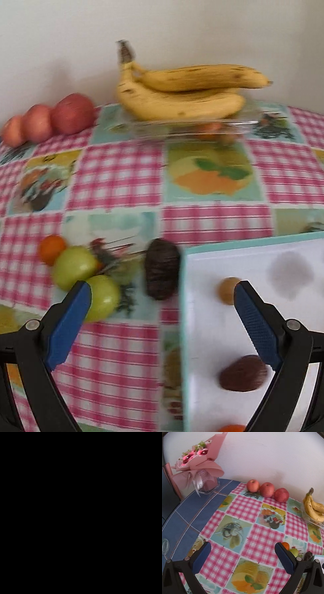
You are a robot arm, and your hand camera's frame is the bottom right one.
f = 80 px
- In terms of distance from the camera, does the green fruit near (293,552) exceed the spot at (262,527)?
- No.
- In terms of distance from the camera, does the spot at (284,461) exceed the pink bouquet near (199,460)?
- Yes.
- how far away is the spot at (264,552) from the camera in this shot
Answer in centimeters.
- 21.1cm.
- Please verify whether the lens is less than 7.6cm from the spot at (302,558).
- No.
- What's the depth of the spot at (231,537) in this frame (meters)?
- 0.245m.
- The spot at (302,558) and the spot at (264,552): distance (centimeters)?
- 16.4cm.
